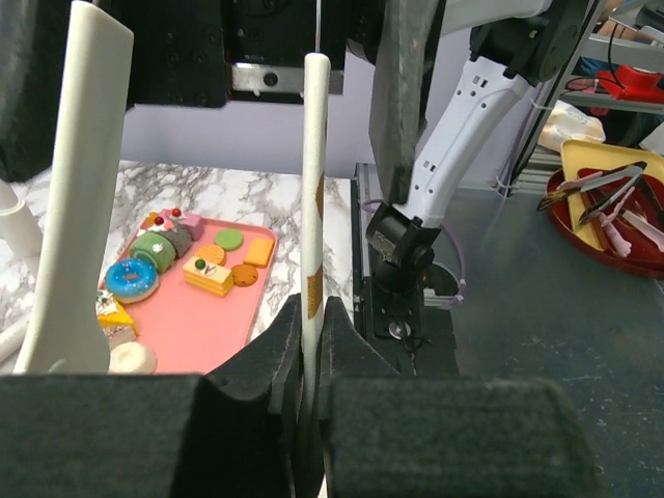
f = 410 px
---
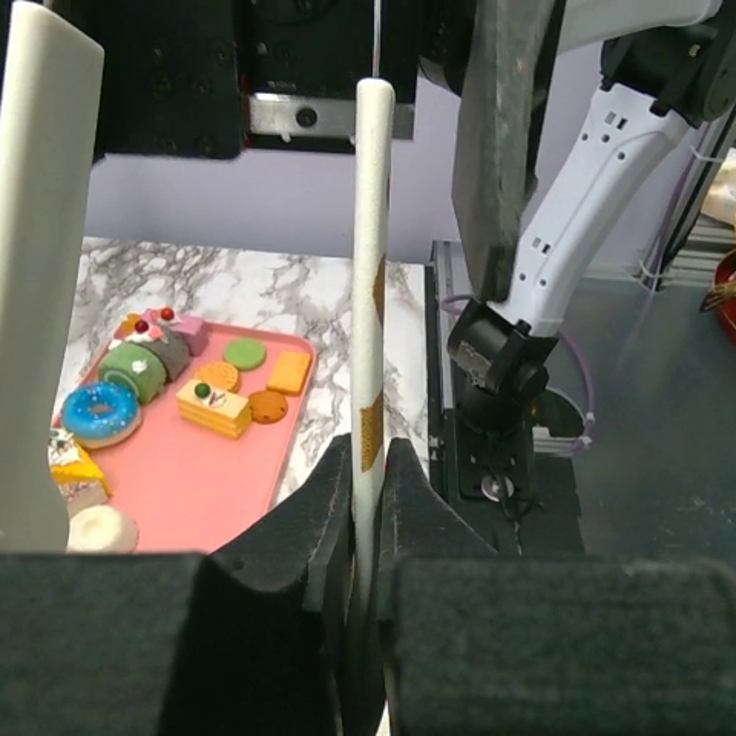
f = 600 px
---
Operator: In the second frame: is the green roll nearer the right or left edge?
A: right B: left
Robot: B
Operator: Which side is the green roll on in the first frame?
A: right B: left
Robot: B
